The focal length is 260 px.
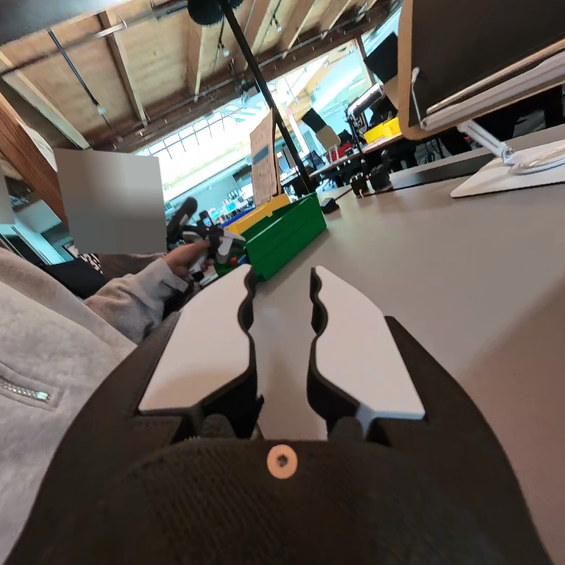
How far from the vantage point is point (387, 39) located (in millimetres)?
1628

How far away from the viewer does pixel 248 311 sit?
108 millimetres

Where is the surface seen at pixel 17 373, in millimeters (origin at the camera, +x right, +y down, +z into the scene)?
(-228, 79, 224)

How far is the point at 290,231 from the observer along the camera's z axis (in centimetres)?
64.8

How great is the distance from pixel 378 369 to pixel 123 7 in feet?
15.289

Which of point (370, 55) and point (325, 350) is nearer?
point (325, 350)

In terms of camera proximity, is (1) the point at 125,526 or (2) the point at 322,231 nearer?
(1) the point at 125,526

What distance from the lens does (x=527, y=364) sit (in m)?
0.177

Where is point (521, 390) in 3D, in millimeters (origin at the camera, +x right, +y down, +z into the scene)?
(155, 70, 166)

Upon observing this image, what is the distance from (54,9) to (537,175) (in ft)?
8.886

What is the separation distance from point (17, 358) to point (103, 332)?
13.7 cm

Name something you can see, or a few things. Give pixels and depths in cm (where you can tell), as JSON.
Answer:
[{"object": "yellow bin", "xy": [262, 211]}, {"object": "grey table", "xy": [443, 291], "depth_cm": 28.0}, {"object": "green bin", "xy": [286, 238], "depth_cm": 63.9}]

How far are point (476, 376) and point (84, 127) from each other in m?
6.779

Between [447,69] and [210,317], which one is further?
[447,69]

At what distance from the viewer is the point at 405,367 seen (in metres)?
0.075

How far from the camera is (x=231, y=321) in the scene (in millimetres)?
90

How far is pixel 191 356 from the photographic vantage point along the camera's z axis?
77 millimetres

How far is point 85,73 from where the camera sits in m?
3.763
